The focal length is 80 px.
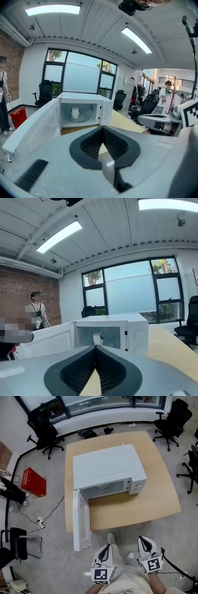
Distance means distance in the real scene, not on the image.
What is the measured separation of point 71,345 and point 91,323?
0.19 metres

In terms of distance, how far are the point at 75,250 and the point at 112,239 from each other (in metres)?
1.14

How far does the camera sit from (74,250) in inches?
90.73

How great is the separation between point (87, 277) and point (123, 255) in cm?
158.8

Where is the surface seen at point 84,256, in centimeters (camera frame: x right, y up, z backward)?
(-51.0, 144.3, -275.5)

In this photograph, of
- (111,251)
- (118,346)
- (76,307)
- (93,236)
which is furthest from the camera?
(76,307)

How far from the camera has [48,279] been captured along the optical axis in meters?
3.00

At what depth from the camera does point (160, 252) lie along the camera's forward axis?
2098 mm

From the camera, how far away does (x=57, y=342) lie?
13.82 inches

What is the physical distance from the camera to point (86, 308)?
2.74 metres

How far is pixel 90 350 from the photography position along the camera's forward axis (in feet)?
0.28

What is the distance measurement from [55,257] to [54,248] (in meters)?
0.47

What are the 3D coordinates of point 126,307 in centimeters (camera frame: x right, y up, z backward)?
(92.7, -34.7, -256.8)

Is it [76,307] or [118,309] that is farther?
[76,307]

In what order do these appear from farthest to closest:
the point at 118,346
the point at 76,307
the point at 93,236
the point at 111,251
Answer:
the point at 76,307, the point at 111,251, the point at 93,236, the point at 118,346

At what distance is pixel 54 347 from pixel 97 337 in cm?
28.1

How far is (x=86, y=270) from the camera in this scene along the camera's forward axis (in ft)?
10.01

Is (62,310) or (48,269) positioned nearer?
(48,269)

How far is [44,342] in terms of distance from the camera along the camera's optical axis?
0.955 feet

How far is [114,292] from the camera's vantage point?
277.5cm

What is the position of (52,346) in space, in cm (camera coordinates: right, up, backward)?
(-23.8, -24.1, -32.0)

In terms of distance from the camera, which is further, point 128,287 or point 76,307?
point 76,307

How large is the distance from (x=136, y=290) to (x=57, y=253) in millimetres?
2815
